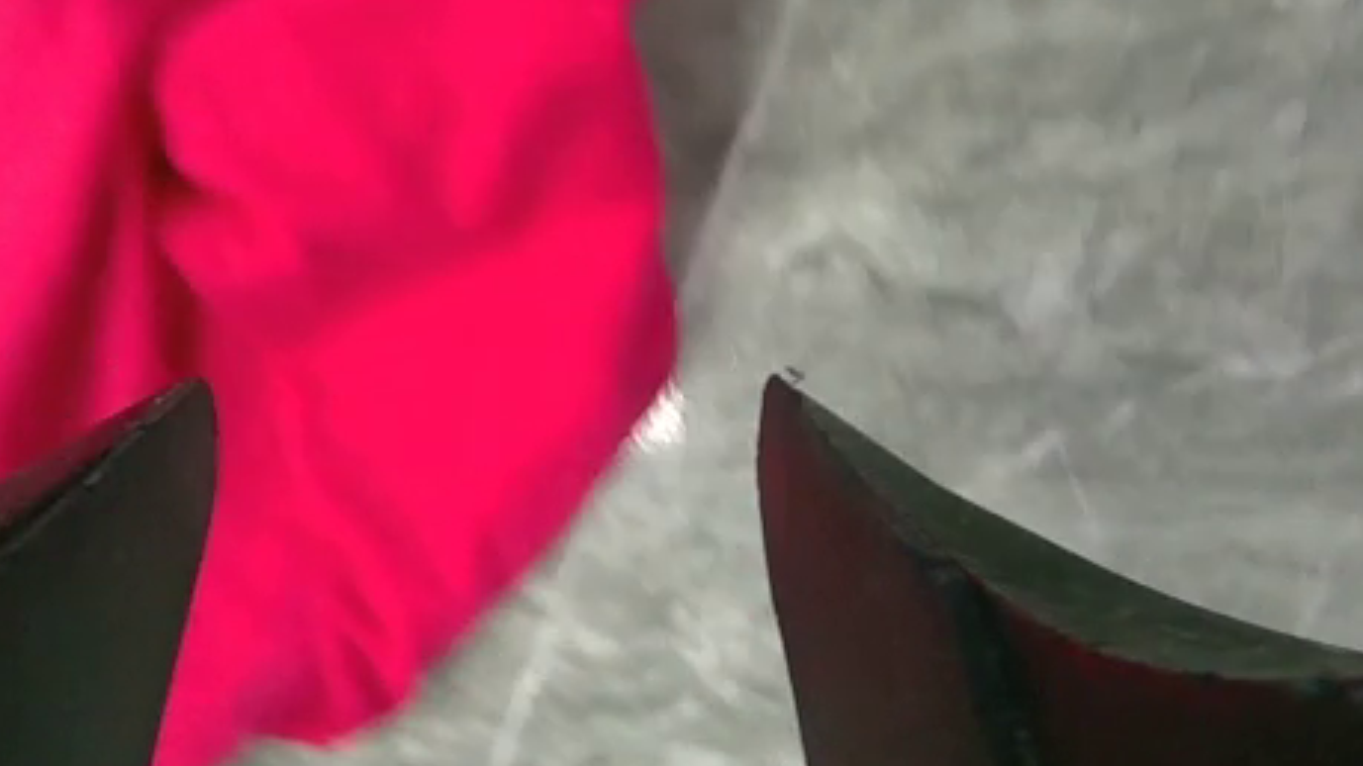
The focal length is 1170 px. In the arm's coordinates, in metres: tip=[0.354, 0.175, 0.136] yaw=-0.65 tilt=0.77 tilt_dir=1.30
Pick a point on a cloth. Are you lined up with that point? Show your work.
Cloth: pixel (271, 105)
Where the gripper would land if lowered straight down: (660, 284)
Error right in the image ≈ -0.071 m
Error up in the image ≈ 0.037 m
Image right, in the arm's axes = (cos(yaw), sin(yaw)) = (cos(-0.65), sin(-0.65)) = (0.796, -0.605)
Image up, in the arm's axes = (-sin(yaw), cos(yaw)) = (0.605, 0.796)
Move = error right · image right + error up · image up = -0.071 · (0.796, -0.605) + 0.037 · (0.605, 0.796) = (-0.034, 0.072) m
Goal = tip + move = (0.354, 0.175) + (-0.034, 0.072) = (0.320, 0.247) m
Distance to move = √((-0.034)² + 0.072²) = 0.080 m
Lined up (within 0.02 m)? 0.080 ≥ 0.02, so no
